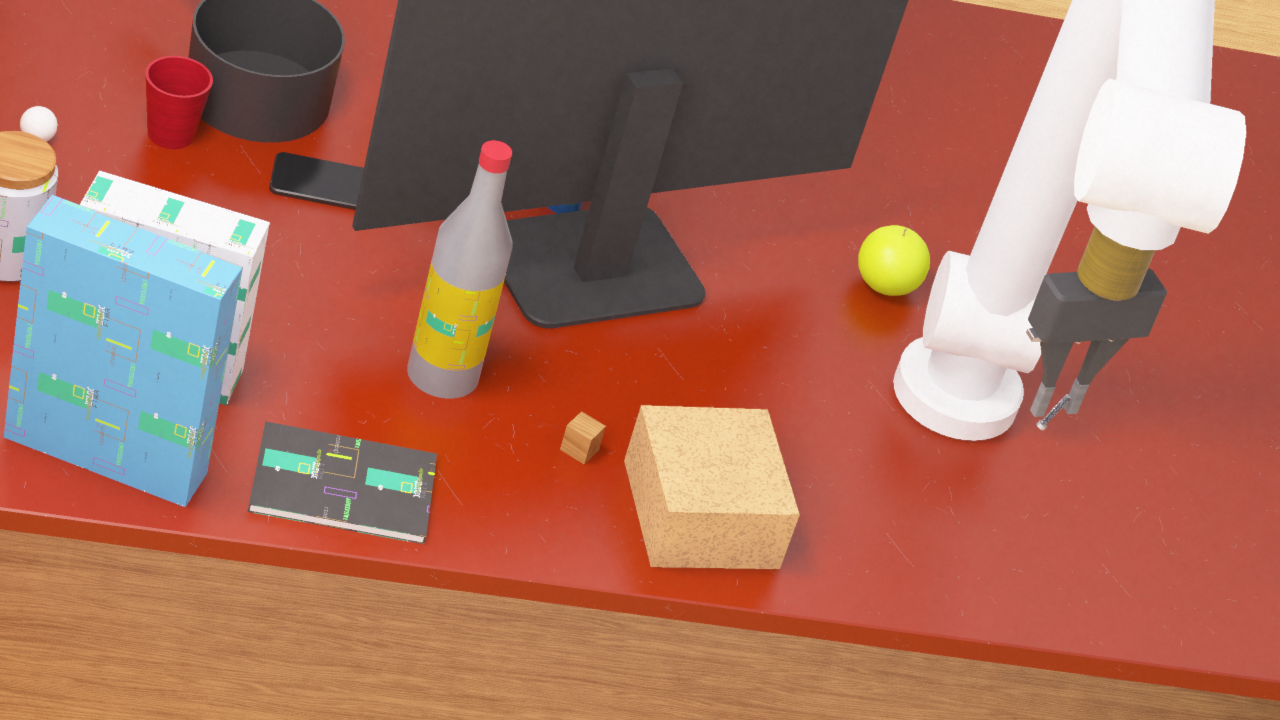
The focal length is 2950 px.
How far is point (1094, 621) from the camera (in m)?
3.019
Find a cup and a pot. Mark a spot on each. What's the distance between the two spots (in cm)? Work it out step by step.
Cup: at (175, 100), depth: about 318.9 cm
Pot: at (267, 66), depth: about 338.7 cm
Difference in the image plane: about 9.3 cm
Depth difference = 338.7 - 318.9 = 19.8 cm
Straight-line distance = sqrt(difference in the image plane^2 + depth difference^2) = sqrt(9.3^2 + 19.8^2) = 21.9 cm
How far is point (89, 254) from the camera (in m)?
2.690
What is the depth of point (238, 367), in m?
2.972
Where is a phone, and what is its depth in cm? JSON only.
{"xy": [316, 180], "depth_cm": 324.9}
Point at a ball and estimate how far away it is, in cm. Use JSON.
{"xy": [39, 122], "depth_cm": 317.7}
